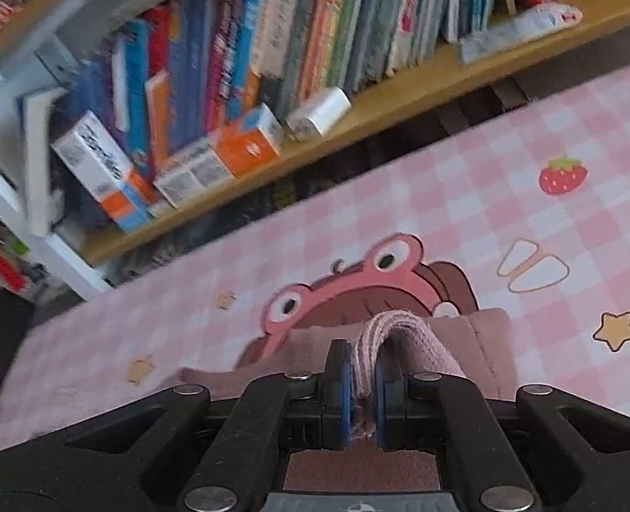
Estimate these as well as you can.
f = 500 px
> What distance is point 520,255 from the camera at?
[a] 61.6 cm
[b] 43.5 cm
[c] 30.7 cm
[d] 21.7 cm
c
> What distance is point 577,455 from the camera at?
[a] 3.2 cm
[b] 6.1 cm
b
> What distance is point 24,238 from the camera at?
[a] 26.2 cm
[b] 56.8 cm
b
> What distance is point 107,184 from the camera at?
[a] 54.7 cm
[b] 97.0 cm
a
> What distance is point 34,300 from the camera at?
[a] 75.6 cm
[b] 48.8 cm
a
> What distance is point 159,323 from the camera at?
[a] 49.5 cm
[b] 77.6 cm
a
